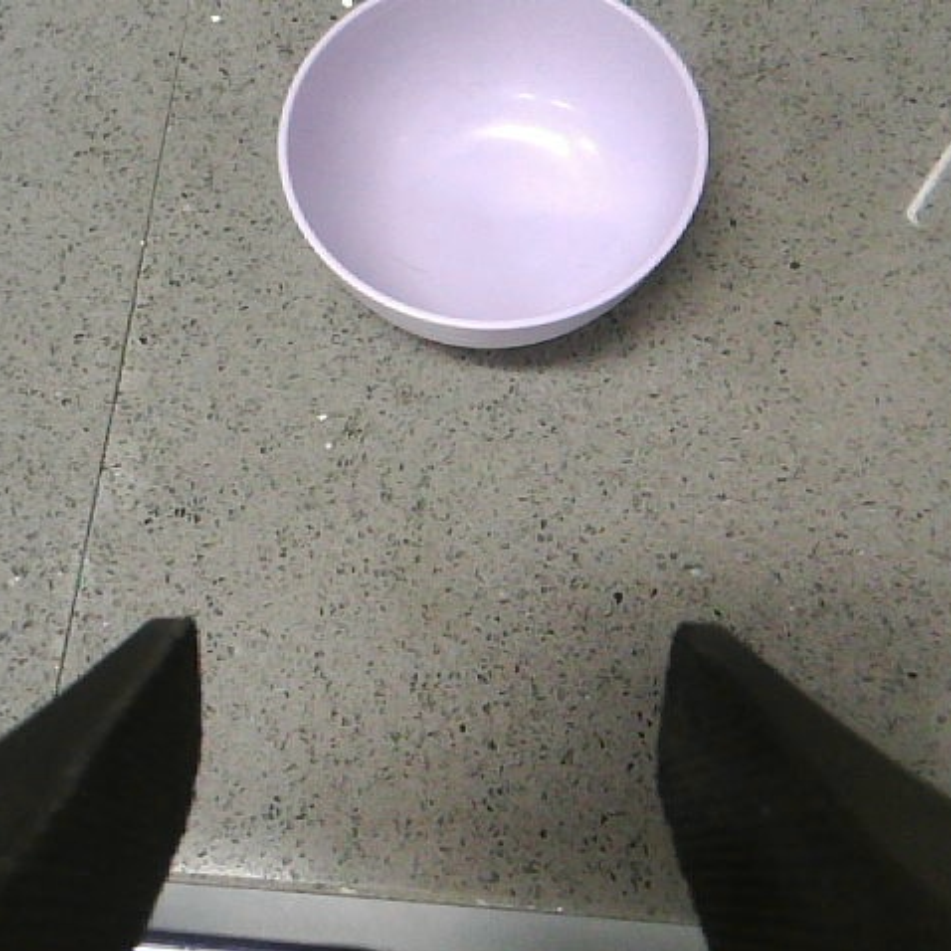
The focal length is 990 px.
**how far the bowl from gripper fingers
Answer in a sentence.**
The gap from the gripper tips to the bowl is around 27.6 centimeters.

